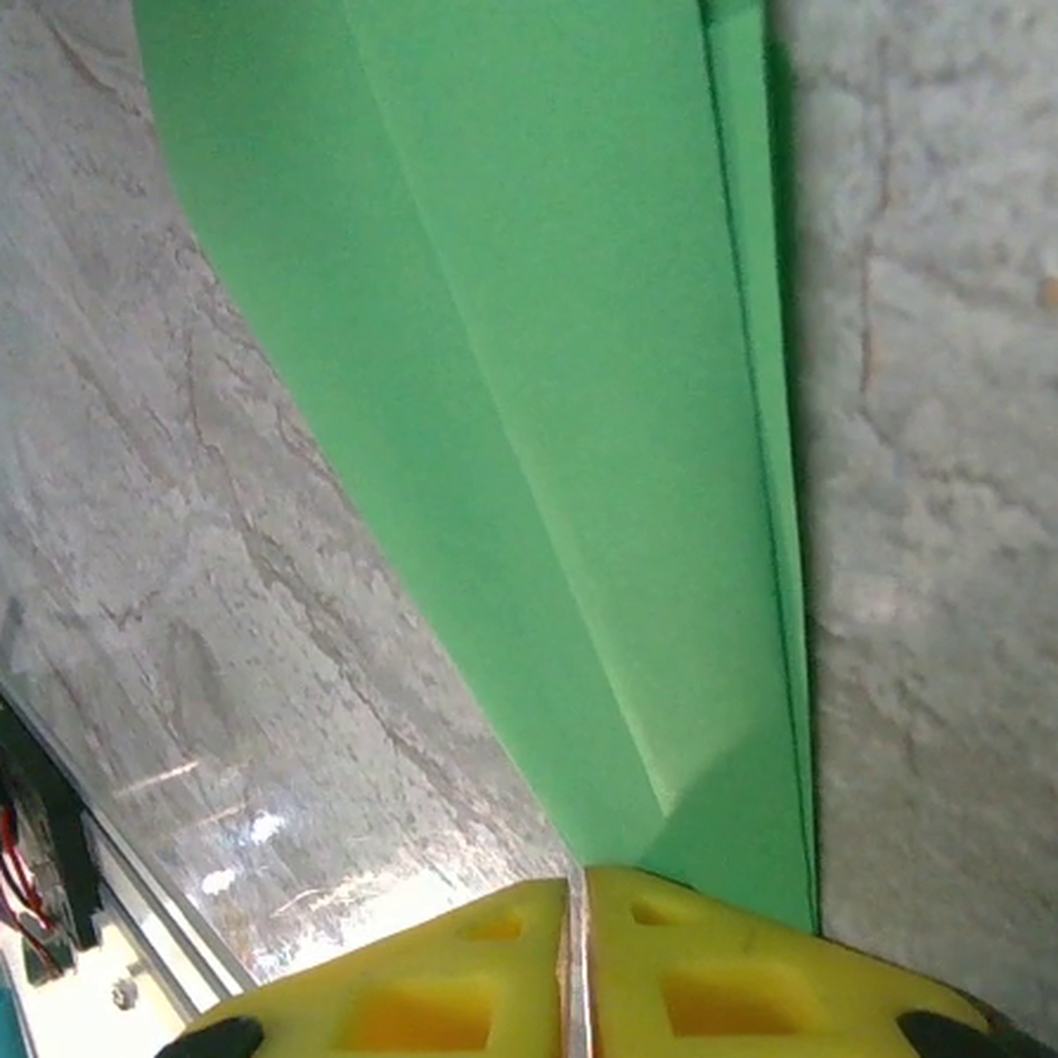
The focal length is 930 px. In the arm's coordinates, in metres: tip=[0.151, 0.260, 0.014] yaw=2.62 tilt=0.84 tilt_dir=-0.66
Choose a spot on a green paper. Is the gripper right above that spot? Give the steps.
Green paper: pixel (484, 223)
Going straight down, the gripper lands at: (609, 902)
Offset right in the image ≈ -0.006 m
Offset up in the image ≈ 0.065 m
Image right, in the arm's axes = (cos(yaw), sin(yaw)) = (cos(2.62), sin(2.62)) = (-0.867, 0.498)
Image up, in the arm's axes = (-sin(yaw), cos(yaw)) = (-0.498, -0.867)
Move = offset right × image right + offset up × image up = -0.006 × (-0.867, 0.498) + 0.065 × (-0.498, -0.867) = (-0.027, -0.059) m
Goal = tip + move = (0.151, 0.260) + (-0.027, -0.059) = (0.124, 0.201) m
Distance to move = √((-0.027)² + (-0.059)²) = 0.065 m
Lined up (within 0.02 m)? 0.065 ≥ 0.02, so no
